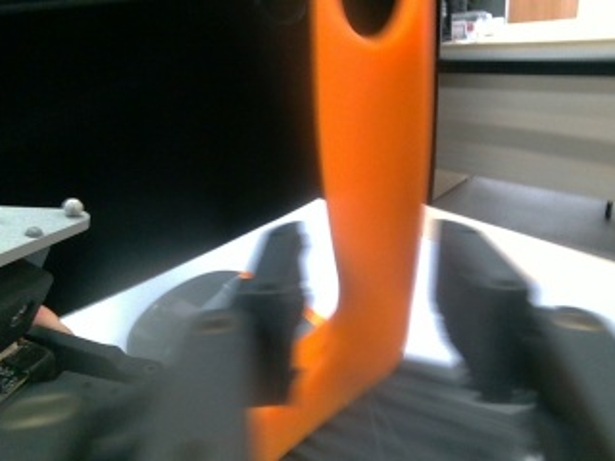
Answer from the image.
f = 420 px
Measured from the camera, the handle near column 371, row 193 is 87 mm away.
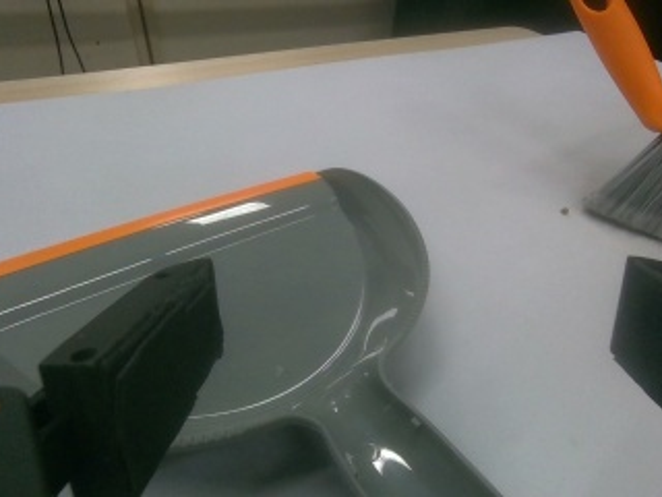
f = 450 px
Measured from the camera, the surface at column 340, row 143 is 315 mm away.
